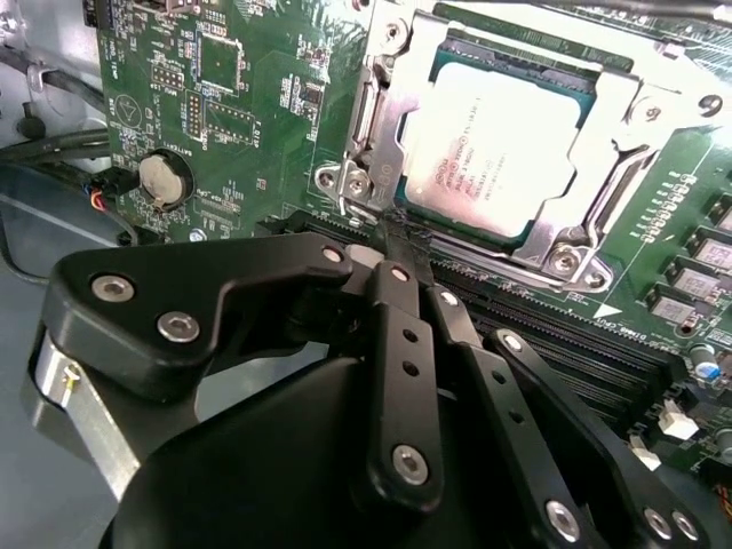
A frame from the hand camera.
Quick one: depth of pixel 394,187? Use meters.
Approximately 0.144 meters.
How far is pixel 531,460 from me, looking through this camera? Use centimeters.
Estimated at 7.3 centimeters.
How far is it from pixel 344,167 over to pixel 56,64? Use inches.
Approximately 5.7 inches.
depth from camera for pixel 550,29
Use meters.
Close to 0.112 meters.
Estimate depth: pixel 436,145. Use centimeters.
Maybe 13.1 centimeters.
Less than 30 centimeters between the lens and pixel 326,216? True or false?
True.
